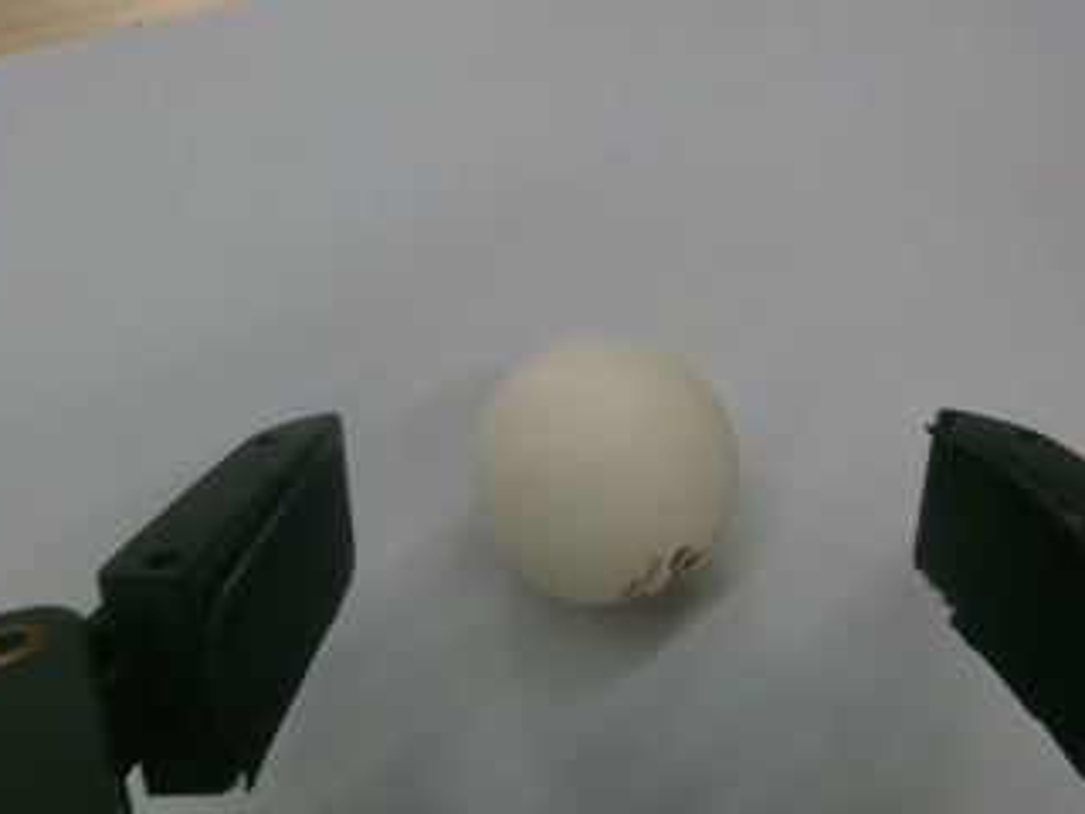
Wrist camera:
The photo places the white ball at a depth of 10 centimeters.
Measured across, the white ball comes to 4 centimeters.
